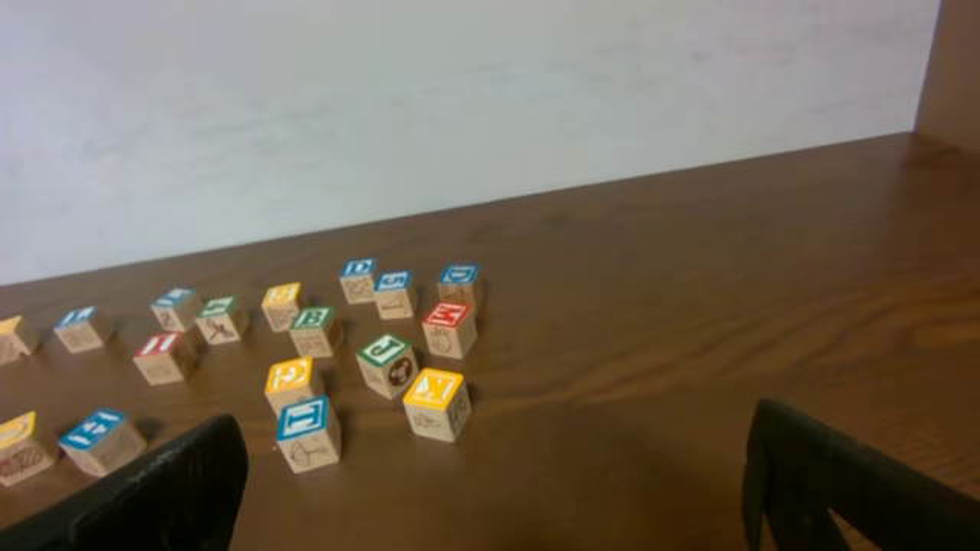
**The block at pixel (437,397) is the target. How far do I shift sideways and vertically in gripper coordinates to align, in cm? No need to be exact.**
3 left / 12 down

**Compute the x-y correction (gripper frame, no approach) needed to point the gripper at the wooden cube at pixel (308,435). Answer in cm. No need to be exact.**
11 left / 14 down

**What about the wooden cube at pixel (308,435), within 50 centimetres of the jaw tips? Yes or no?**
yes

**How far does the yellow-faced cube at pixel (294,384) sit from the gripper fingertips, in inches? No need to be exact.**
11

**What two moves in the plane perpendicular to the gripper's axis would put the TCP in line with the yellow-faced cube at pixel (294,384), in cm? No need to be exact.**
13 left / 13 down

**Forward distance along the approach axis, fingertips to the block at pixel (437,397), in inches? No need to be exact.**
7

